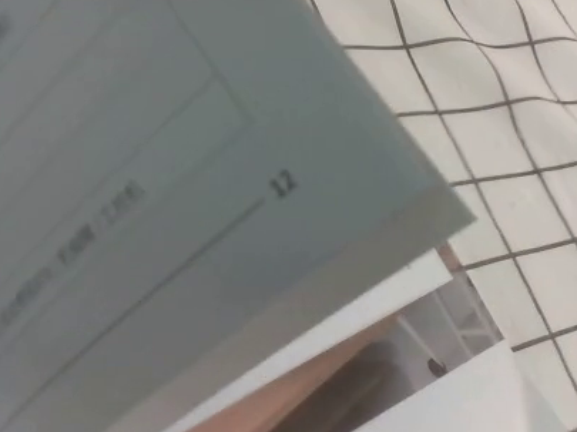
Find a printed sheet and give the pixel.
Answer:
(91, 158)

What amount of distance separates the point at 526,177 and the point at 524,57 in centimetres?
9.5

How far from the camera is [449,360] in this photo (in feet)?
1.190

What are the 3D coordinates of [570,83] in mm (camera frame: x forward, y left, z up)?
(515, -172, 81)

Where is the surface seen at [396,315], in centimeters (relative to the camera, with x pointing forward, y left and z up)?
(35.9, -4.5, -4.2)

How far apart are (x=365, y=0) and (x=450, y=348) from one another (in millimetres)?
208

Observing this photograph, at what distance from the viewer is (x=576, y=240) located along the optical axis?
44.3 centimetres

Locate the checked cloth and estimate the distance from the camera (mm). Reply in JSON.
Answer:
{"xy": [520, 89], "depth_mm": 491}

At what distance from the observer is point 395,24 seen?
474mm

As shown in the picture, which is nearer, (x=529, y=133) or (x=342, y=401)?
(x=342, y=401)

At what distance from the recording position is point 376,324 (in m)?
0.351

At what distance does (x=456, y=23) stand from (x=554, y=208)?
0.418ft

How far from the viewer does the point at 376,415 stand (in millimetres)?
335

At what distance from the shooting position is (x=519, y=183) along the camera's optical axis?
448mm

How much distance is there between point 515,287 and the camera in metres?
0.407

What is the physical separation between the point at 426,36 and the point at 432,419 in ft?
0.750

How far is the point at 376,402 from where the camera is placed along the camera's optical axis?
0.337 metres
